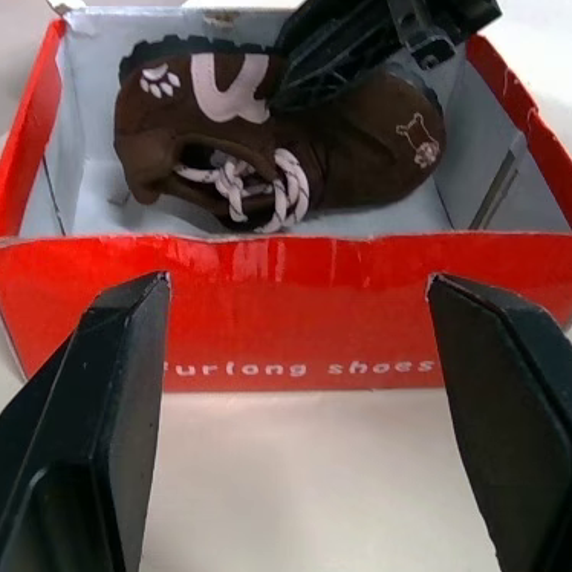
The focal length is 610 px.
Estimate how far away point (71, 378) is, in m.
0.068
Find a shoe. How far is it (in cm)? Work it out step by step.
Location: (201, 139)
Endpoints: (115, 120), (435, 165)
Size in pixels = √((435 - 115)² + (165 - 120)²) = 323 px
True size ≈ 14.2 cm
Distance from the camera = focal length · true size / size in pixels = 610 · 14.2 / 323 = 26.8 cm
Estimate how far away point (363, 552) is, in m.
0.176
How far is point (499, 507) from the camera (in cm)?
7.5
